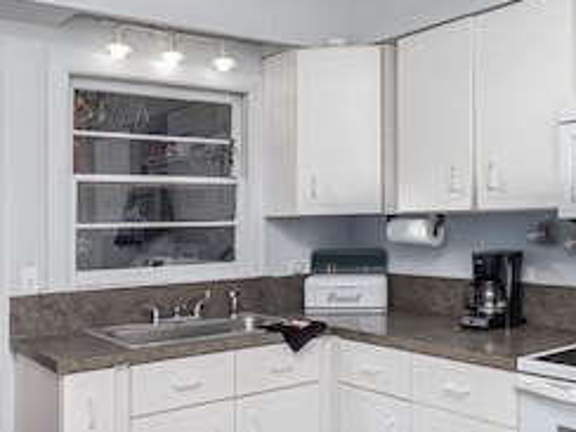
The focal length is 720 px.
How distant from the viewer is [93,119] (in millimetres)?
3272

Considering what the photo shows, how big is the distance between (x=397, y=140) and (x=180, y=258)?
3.86 ft

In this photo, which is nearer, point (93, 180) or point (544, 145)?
point (544, 145)

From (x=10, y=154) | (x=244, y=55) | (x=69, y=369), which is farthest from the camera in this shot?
(x=244, y=55)

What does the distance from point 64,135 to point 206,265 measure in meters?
0.90

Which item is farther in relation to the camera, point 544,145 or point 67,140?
point 67,140

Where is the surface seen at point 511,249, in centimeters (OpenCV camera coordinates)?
(97, 14, 306)

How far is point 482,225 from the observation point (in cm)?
320

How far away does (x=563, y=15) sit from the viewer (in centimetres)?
251

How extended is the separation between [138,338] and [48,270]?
0.47 m

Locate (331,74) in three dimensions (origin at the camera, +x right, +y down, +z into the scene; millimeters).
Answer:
(214, -662, 3384)

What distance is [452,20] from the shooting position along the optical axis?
9.77ft

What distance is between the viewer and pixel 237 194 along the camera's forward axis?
3.65 meters

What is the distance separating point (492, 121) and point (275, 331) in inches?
48.5

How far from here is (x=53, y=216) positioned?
3.05 m

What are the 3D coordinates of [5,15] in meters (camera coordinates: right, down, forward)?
(-1.08, -0.77, 2.88)

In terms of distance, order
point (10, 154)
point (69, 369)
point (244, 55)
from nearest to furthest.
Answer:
1. point (69, 369)
2. point (10, 154)
3. point (244, 55)

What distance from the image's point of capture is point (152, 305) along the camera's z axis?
10.7ft

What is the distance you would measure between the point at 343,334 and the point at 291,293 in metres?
0.74

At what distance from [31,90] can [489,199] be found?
1.89 meters

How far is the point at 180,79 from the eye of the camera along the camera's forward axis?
3390 millimetres

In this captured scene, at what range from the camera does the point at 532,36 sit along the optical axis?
103 inches
